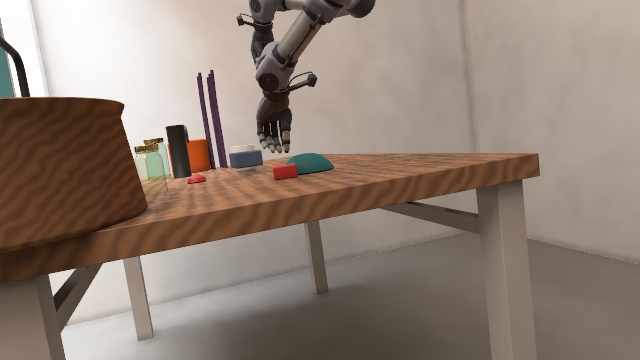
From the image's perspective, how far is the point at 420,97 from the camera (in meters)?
3.098

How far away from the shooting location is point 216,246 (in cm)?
267.8

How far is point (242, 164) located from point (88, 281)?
559 mm

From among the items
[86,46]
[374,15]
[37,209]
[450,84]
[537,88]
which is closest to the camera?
[37,209]

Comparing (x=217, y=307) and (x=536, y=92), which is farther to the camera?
(x=536, y=92)

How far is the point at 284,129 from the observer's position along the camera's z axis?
1.039 m

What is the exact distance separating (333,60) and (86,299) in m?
2.093

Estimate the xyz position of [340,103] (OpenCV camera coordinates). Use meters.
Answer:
(0.138, -0.516, 2.897)

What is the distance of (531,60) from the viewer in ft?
8.732

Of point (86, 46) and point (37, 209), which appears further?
point (86, 46)

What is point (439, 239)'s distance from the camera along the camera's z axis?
317.2 cm

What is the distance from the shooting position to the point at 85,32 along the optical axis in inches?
93.57

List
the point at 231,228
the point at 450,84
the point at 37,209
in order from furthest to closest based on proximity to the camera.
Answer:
the point at 450,84, the point at 231,228, the point at 37,209

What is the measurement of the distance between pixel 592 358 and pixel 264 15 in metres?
1.592

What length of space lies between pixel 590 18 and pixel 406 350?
1956 mm

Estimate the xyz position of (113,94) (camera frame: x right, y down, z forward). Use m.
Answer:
(-1.172, -0.485, 2.440)

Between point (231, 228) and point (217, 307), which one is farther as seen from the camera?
point (217, 307)

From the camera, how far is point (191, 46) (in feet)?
8.410

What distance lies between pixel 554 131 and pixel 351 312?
164.2 cm

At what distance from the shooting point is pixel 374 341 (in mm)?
1789

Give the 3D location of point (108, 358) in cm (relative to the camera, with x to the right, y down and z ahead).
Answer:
(-96.2, 81.2, 195.5)

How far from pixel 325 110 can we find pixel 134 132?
118.8 centimetres

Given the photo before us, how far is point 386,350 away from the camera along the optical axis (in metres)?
1.705
